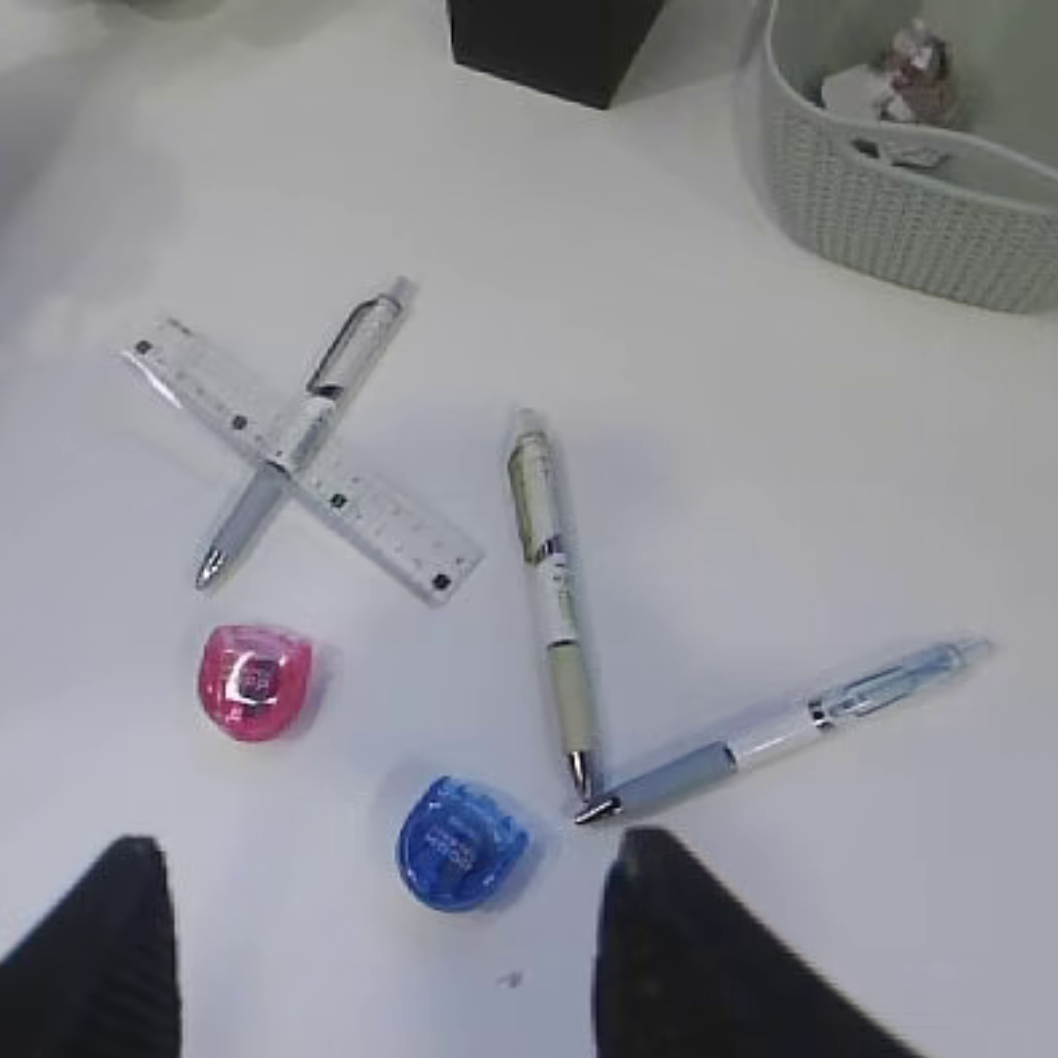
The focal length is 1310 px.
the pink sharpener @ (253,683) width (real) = 39 mm
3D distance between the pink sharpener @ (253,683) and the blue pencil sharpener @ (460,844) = 92 mm
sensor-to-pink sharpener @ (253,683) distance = 460 mm
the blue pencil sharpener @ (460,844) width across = 38 mm
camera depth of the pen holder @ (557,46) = 528 mm
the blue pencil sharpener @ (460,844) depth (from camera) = 429 mm
